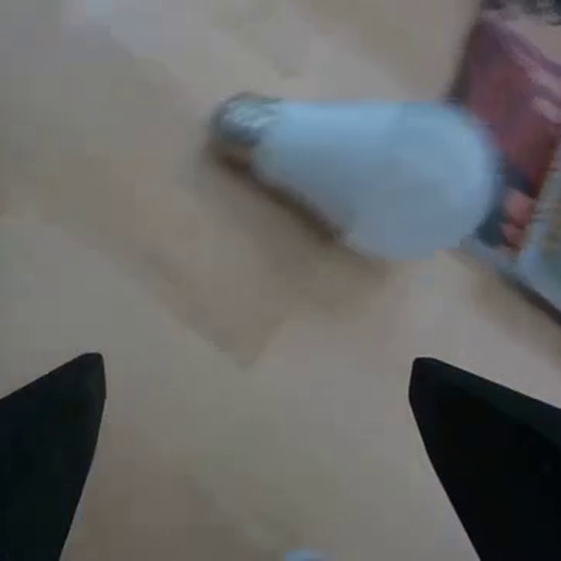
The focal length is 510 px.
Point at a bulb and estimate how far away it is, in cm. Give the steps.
Position in the image: (385, 164)
Edge pixels: (255, 173), (496, 184)
Span in the image = √((496 - 255)² + (184 - 173)²) = 241 px
Actual span ≈ 8.3 cm
Depth = focal length · actual span / span in the image = 510 · 8.3 / 241 = 17.6 cm
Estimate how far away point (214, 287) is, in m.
0.178
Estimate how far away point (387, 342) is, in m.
0.188
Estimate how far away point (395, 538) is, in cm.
16.3
